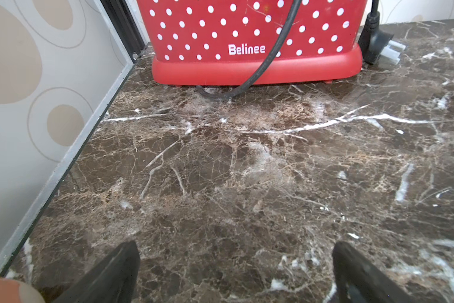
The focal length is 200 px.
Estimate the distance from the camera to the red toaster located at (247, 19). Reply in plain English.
I'd say 213 mm.

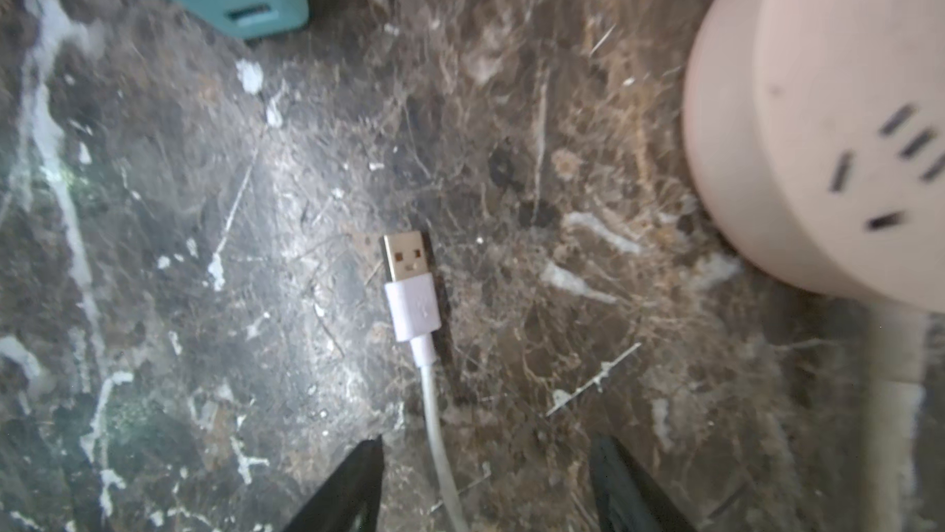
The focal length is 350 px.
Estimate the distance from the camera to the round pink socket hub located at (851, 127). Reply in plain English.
I'd say 72 mm.

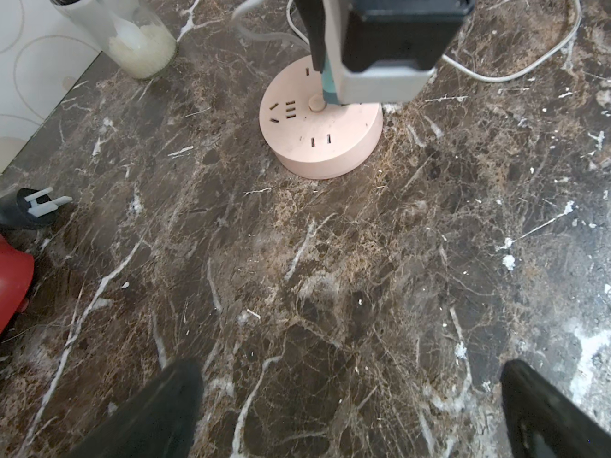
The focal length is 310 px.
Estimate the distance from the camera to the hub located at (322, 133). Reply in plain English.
I'd say 240 mm.

